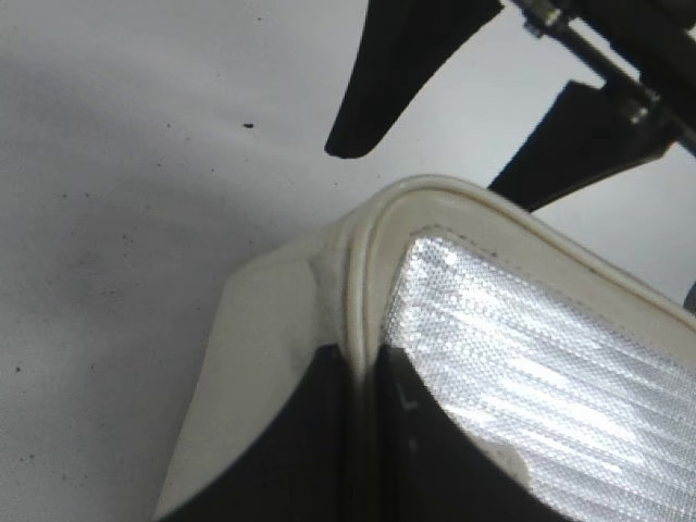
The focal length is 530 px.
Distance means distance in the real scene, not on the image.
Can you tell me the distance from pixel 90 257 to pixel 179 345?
0.177 ft

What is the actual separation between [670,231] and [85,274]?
1.065 ft

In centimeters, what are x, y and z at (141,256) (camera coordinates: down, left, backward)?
(0.6, 9.2, -23.9)

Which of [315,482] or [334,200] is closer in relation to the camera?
[315,482]

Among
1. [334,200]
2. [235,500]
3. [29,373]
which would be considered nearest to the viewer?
[235,500]

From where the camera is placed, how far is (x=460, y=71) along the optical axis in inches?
11.83

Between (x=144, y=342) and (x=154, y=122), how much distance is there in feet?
0.329

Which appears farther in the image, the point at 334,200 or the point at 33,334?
the point at 334,200

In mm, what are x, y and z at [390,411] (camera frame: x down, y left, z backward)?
(28, -7, -91)

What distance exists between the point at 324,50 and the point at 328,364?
8.39 inches

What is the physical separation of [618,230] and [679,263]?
47 mm

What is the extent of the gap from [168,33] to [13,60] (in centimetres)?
6.7

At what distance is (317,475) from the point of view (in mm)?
72

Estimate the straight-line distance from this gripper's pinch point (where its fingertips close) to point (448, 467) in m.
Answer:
0.048

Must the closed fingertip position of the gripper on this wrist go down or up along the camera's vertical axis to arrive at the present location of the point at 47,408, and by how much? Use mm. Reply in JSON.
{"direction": "down", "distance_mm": 32}

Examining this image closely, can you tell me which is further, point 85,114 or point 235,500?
point 85,114

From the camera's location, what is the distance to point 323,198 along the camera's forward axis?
0.267 meters

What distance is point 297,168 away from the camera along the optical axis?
10.45 inches

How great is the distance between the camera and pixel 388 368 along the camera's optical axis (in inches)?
4.11

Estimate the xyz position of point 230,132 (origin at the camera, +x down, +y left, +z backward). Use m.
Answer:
(-0.054, 0.057, -0.259)

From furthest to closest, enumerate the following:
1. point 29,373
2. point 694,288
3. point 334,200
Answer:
point 694,288 > point 334,200 > point 29,373

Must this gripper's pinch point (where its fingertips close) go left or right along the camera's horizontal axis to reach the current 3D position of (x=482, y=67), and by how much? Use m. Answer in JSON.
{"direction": "right", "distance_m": 0.073}

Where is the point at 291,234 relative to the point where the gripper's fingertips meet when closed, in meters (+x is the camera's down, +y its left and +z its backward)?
(-0.040, 0.030, -0.140)

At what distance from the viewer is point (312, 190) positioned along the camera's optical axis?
26.6 cm

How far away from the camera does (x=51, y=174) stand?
234mm

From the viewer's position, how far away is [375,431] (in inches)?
4.02

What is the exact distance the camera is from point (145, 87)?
250 mm
